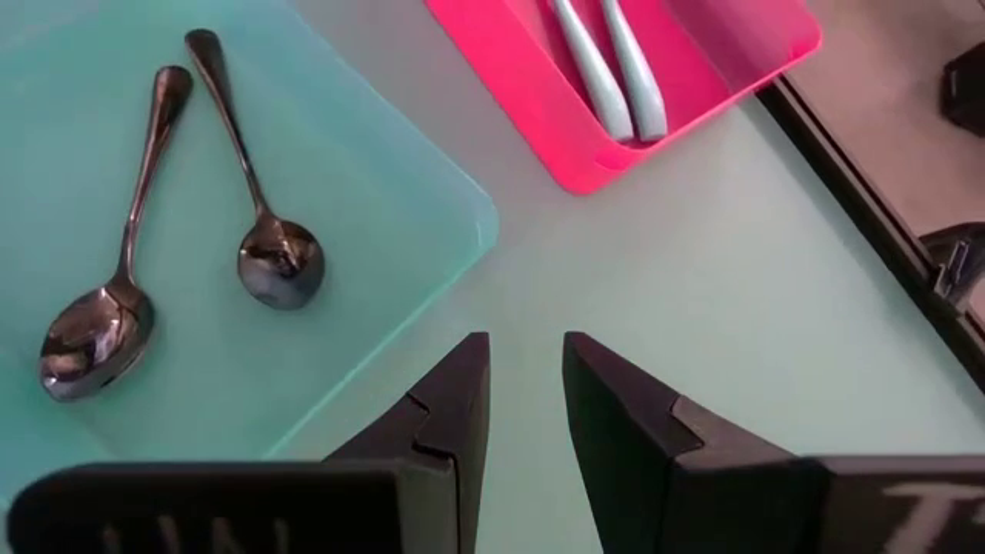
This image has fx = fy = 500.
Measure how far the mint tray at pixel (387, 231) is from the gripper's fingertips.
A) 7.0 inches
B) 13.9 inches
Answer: A
